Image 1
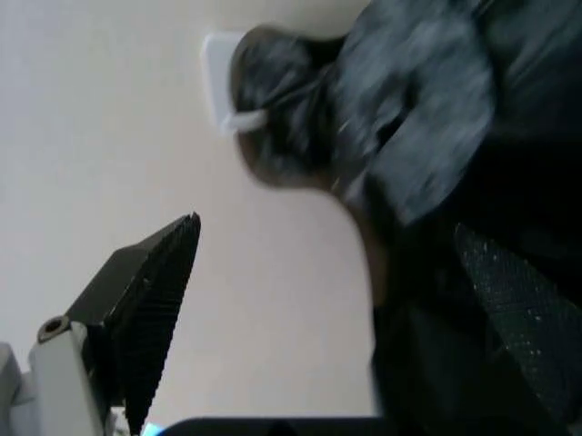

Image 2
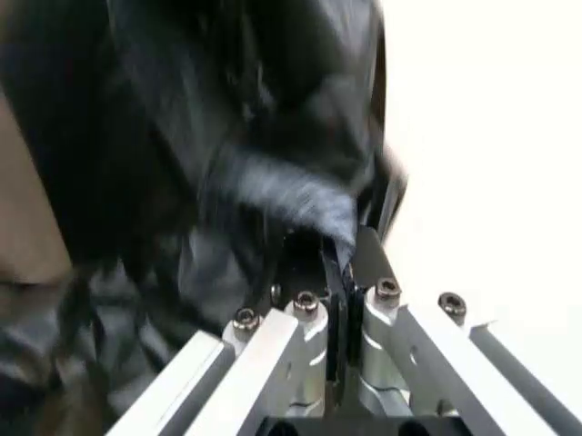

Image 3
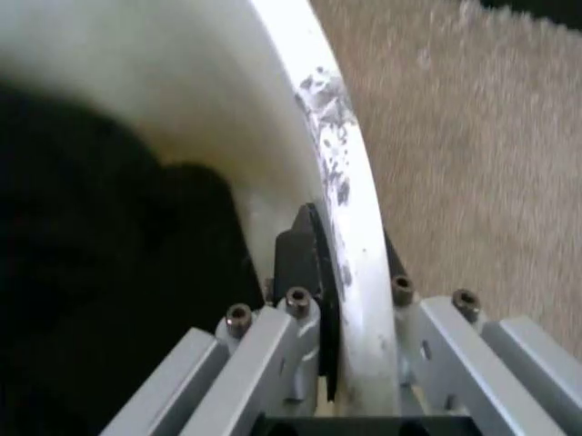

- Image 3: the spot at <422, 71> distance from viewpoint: 34cm
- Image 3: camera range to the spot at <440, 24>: 34cm
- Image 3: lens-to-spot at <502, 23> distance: 33cm
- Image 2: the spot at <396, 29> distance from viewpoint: 29cm
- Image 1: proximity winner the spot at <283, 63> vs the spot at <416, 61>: The spot at <416, 61>
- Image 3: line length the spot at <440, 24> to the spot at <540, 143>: 15cm
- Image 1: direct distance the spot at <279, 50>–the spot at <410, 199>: 9cm
